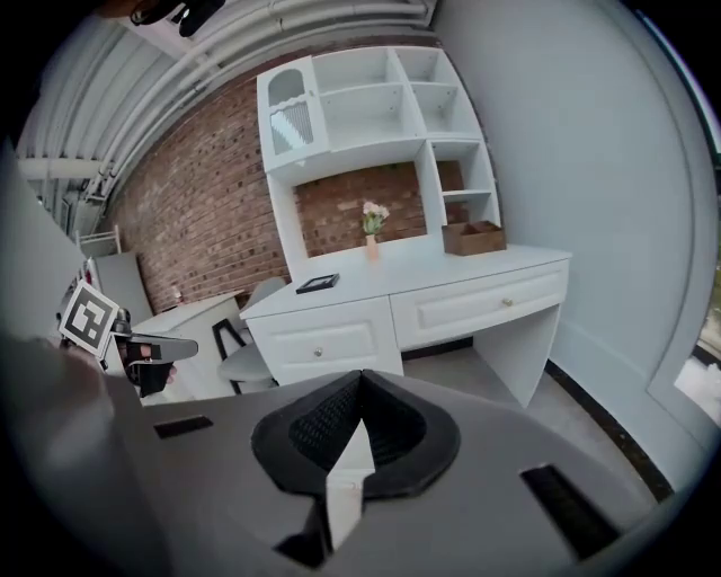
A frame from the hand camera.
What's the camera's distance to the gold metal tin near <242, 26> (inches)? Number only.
not in frame
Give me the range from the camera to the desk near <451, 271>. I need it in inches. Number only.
16.5
